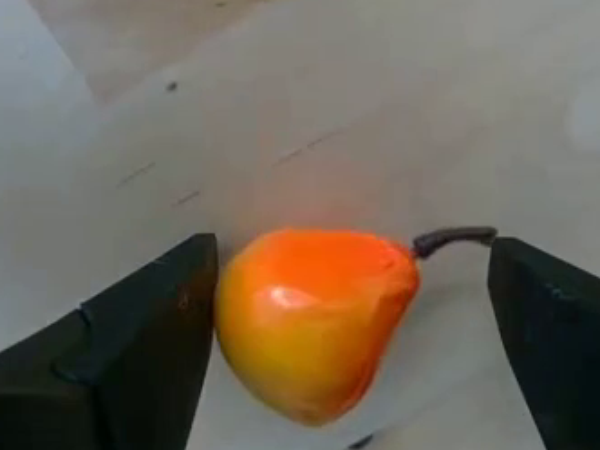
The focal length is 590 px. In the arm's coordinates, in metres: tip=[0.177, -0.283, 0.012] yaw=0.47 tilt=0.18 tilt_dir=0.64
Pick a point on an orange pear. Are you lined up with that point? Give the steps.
Orange pear: pixel (311, 322)
Going straight down, the gripper lands at: (350, 266)
Error right in the image ≈ -0.012 m
Error up in the image ≈ 0.003 m
Image right, in the arm's axes = (cos(yaw), sin(yaw)) = (cos(0.47), sin(0.47)) = (0.892, 0.453)
Image up, in the arm's axes = (-sin(yaw), cos(yaw)) = (-0.453, 0.892)
Move = error right × image right + error up × image up = -0.012 × (0.892, 0.453) + 0.003 × (-0.453, 0.892) = (-0.012, -0.003) m
Goal = tip + move = (0.177, -0.283) + (-0.012, -0.003) = (0.165, -0.286) m
Length of the move = √((-0.012)² + (-0.003)²) = 0.012 m
Lined up (within 0.02 m)? 0.012 < 0.02, so yes
